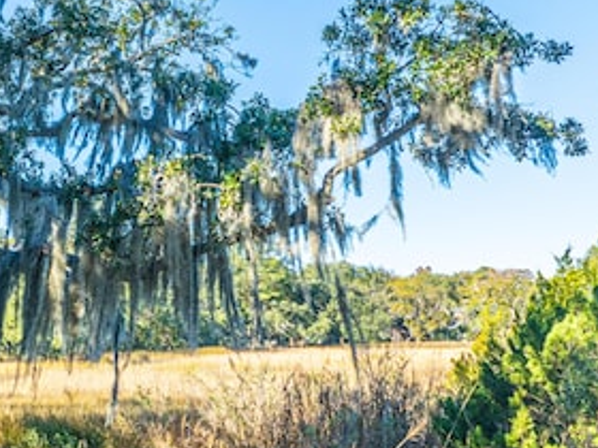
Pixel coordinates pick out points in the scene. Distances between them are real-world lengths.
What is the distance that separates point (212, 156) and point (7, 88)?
2064 millimetres

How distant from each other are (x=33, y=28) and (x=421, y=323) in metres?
45.7

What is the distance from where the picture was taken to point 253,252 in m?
5.43

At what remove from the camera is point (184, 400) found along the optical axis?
10693mm

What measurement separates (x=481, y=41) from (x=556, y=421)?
10.9 feet

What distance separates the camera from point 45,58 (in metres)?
6.02

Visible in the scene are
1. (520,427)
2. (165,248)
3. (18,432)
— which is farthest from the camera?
(18,432)

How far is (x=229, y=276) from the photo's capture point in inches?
226

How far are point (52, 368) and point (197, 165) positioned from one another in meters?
14.8

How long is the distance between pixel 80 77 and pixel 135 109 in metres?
0.67

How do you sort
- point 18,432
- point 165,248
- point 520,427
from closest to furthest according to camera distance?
point 165,248, point 520,427, point 18,432

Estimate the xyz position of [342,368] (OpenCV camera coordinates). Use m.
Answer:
(0.54, 1.99, 9.00)

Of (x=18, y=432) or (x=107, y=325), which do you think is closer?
(x=107, y=325)

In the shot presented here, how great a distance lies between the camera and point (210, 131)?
6.22m

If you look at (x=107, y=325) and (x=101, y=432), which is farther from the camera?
(x=101, y=432)

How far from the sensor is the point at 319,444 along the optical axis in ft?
20.0

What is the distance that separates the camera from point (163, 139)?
6.45 m

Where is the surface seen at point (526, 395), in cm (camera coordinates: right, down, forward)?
(204, 162, 648)

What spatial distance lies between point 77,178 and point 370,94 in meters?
2.53

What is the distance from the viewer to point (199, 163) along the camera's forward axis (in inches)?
209

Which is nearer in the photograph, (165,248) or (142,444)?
(165,248)

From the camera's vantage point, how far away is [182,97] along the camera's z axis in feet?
21.6

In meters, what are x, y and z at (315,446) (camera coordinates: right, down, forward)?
(0.12, 2.10, 6.03)
